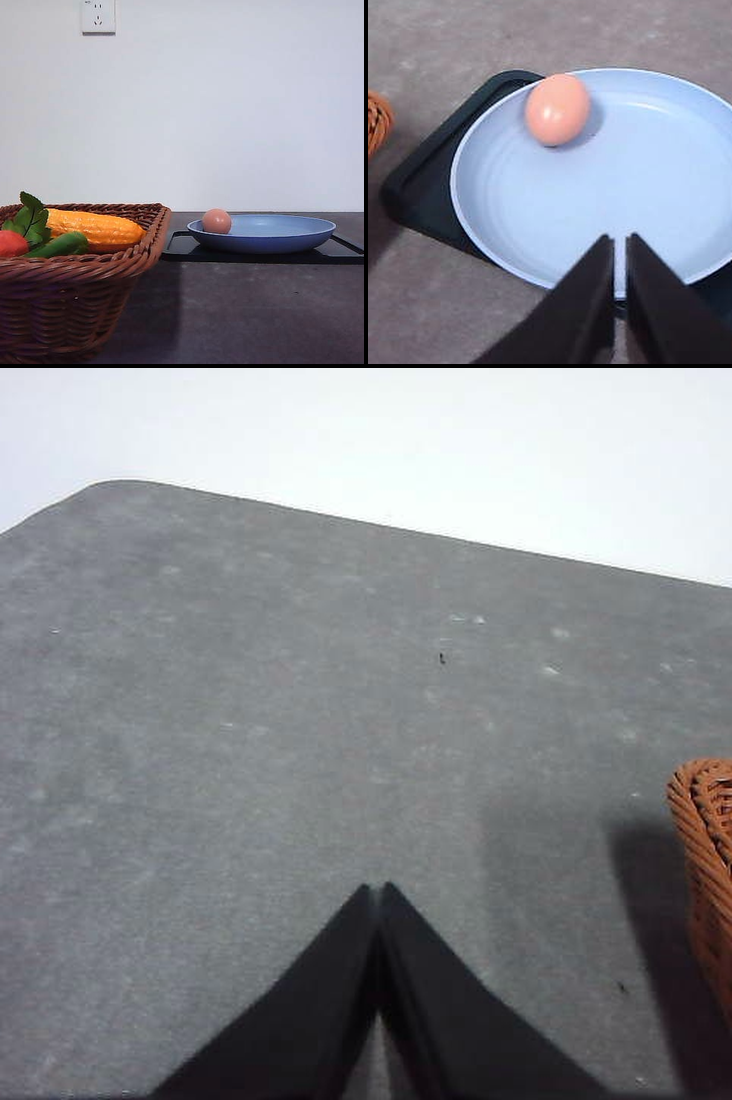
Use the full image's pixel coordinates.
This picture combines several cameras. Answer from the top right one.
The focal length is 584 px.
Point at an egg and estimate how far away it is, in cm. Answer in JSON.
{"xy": [557, 108], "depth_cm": 39.2}
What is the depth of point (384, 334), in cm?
31.0
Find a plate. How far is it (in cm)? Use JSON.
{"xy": [686, 191], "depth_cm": 38.3}
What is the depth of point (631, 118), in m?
0.435
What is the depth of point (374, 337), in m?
0.308
